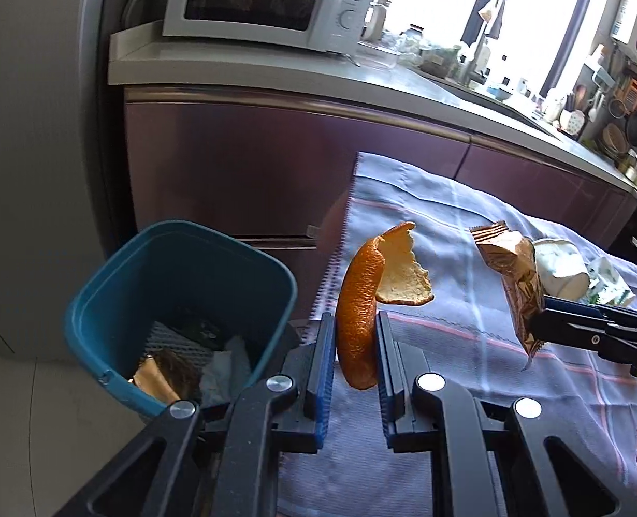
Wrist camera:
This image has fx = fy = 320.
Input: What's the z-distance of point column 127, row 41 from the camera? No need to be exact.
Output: 37 cm
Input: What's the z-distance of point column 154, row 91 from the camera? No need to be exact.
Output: 42 cm
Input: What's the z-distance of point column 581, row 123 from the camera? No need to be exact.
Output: 122 cm
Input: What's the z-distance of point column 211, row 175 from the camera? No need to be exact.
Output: 56 cm
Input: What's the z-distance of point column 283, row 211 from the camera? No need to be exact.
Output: 67 cm
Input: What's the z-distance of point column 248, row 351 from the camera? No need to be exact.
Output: 40 cm
